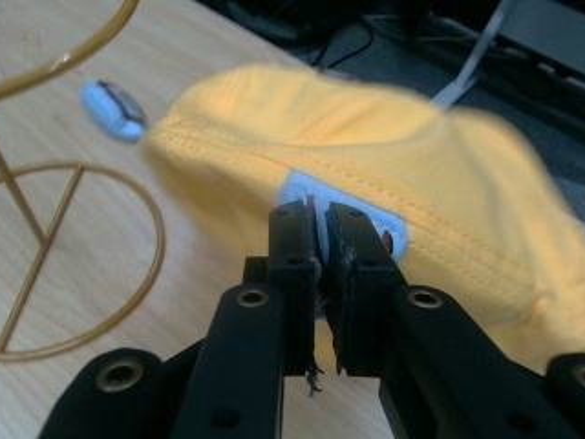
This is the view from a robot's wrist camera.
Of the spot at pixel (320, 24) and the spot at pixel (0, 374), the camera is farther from the spot at pixel (320, 24).
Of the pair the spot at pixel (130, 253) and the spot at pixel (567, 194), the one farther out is the spot at pixel (567, 194).
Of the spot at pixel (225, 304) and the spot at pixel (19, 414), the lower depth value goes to the spot at pixel (225, 304).
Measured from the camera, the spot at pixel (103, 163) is 33 centimetres away.
